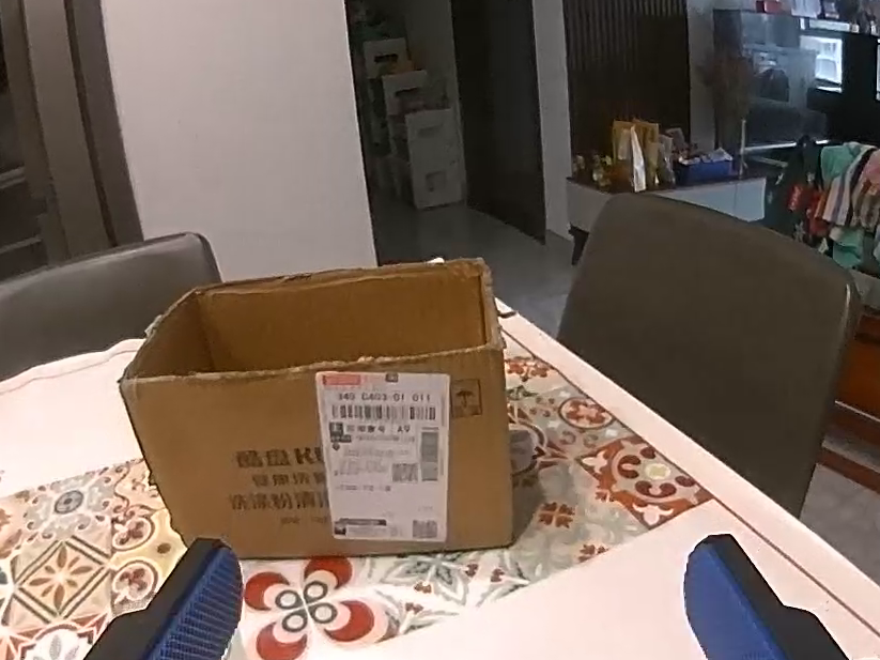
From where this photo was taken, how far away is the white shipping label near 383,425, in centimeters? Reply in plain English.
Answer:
The distance from the camera to the white shipping label near 383,425 is 36.9 centimeters.
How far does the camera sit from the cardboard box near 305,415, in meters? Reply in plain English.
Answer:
The cardboard box near 305,415 appears at a camera distance of 0.365 meters.
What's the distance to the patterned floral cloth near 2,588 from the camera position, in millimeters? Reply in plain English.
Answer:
The range from the camera to the patterned floral cloth near 2,588 is 397 millimeters.
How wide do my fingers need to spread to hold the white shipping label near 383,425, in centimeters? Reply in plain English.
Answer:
Measured across, the white shipping label near 383,425 comes to 7.2 centimeters.
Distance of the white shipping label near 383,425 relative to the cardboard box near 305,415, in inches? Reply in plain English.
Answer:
The 3D distance between the cardboard box near 305,415 and the white shipping label near 383,425 comes to 1.8 inches.
